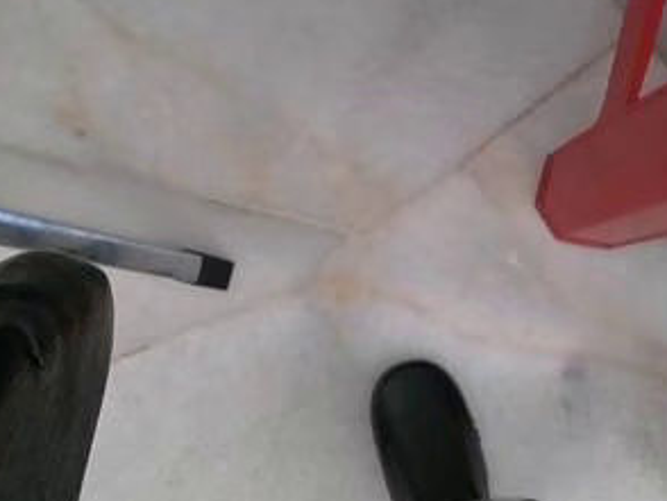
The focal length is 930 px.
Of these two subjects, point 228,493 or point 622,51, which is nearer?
point 622,51

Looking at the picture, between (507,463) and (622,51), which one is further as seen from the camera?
(507,463)

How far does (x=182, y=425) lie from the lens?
0.66 m

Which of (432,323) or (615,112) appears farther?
(432,323)

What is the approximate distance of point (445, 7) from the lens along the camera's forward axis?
66.0cm

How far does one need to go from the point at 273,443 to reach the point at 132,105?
26.1cm

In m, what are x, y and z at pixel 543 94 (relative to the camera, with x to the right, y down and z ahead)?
(0.151, -0.112, 0.657)

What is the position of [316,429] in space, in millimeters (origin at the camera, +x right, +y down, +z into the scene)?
(-11, 126, 657)

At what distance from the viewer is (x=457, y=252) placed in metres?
0.66

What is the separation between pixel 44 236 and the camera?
0.52 meters

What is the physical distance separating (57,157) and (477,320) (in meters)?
0.32

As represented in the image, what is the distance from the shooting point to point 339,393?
0.66 metres

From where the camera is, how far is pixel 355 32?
2.169 ft

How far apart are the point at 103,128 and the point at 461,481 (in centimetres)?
34.8

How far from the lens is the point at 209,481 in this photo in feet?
2.15

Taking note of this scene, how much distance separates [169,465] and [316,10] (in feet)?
1.12

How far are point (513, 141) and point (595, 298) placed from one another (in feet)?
0.41

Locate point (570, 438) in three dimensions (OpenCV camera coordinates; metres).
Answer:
(0.168, 0.133, 0.656)

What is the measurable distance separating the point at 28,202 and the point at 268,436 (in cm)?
23.8

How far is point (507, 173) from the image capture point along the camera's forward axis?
0.66 metres

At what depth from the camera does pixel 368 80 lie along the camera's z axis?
66.0 centimetres
